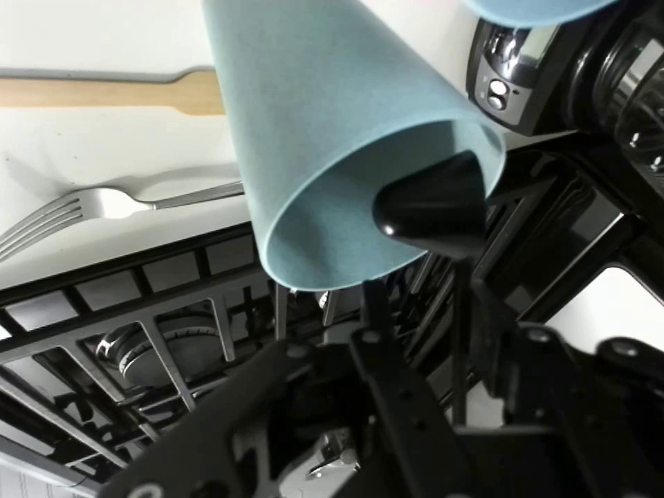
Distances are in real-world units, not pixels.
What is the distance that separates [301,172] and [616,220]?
0.416 meters

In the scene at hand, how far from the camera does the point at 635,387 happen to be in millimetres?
113

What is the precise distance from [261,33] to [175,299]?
0.758 feet

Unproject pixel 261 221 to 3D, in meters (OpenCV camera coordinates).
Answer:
(-0.021, -0.008, 0.153)

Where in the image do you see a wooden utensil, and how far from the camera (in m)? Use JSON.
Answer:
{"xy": [56, 93], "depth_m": 0.231}

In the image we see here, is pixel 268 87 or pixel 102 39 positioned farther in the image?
pixel 102 39

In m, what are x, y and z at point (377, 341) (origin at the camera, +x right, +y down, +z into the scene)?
(0.011, 0.023, 0.123)

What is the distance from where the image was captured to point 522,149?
0.455 metres

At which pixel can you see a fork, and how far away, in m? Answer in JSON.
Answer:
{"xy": [111, 203], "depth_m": 0.298}

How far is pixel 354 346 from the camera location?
4.81 inches

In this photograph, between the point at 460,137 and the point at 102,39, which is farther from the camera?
the point at 102,39

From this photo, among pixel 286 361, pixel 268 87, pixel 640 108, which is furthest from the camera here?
pixel 640 108

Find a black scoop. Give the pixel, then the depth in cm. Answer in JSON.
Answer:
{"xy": [436, 205], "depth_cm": 15.3}

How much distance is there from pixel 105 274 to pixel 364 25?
0.271 m

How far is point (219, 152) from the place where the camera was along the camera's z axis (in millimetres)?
307

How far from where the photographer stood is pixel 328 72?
0.151 m

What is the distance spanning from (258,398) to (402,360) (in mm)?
33

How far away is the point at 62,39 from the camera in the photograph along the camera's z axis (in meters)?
0.214

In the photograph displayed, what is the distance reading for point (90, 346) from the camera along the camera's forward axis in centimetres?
37.5

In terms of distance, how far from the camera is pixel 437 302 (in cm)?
60.3
